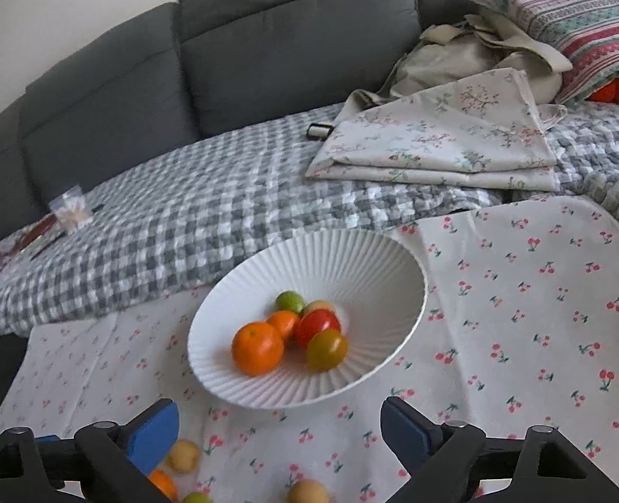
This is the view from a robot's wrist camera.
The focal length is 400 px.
depth reading for the surface at (403, 54) (centimetres) ... 77.3
the surface at (31, 386) z-depth (centimetres) ... 43.1
line length the surface at (473, 328) to the surface at (355, 321) (centimetres) ... 10.4
estimated 3D distance, the surface at (22, 434) to the surface at (31, 386) (centimetres) ... 50.3
